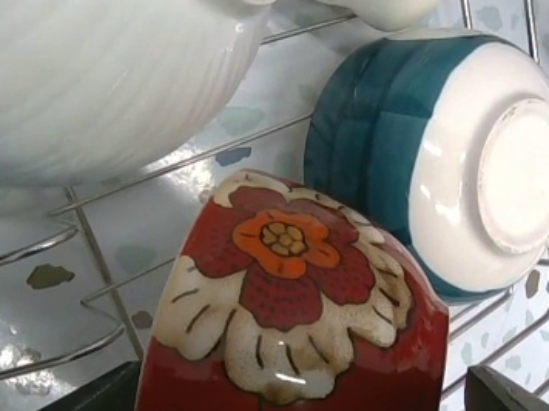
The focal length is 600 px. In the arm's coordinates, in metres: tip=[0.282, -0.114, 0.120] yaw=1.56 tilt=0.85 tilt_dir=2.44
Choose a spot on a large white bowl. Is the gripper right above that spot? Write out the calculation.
Large white bowl: pixel (25, 43)
Where the gripper would land: (308, 379)
Gap right in the picture ≈ -0.056 m
Gap up in the picture ≈ 0.072 m
Picture right, in the arm's axes = (cos(yaw), sin(yaw)) = (cos(1.56), sin(1.56)) = (0.011, 1.000)
Picture up, in the arm's axes = (-sin(yaw), cos(yaw)) = (-1.000, 0.011)
Move = gap right · picture right + gap up · picture up = -0.056 · (0.011, 1.000) + 0.072 · (-1.000, 0.011) = (-0.073, -0.055) m
New position = tip + move = (0.282, -0.114) + (-0.073, -0.055) = (0.209, -0.169) m
Length of the move = √((-0.073)² + (-0.055)²) = 0.091 m
Lined up (within 0.02 m)? 0.091 ≥ 0.02, so no
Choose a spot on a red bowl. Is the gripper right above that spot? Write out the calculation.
Red bowl: pixel (289, 399)
Where the gripper would land: (308, 379)
Gap right in the picture ≈ -0.023 m
Gap up in the picture ≈ 0.012 m (as if seen from straight overhead; perspective puts the point's pixel below the landing spot)
Picture right, in the arm's axes = (cos(yaw), sin(yaw)) = (cos(1.56), sin(1.56)) = (0.011, 1.000)
Picture up, in the arm's axes = (-sin(yaw), cos(yaw)) = (-1.000, 0.011)
Move = gap right · picture right + gap up · picture up = -0.023 · (0.011, 1.000) + 0.012 · (-1.000, 0.011) = (-0.012, -0.023) m
New position = tip + move = (0.282, -0.114) + (-0.012, -0.023) = (0.270, -0.137) m
Length of the move = √((-0.012)² + (-0.023)²) = 0.026 m
Lined up (within 0.02 m)? 0.026 ≥ 0.02, so no
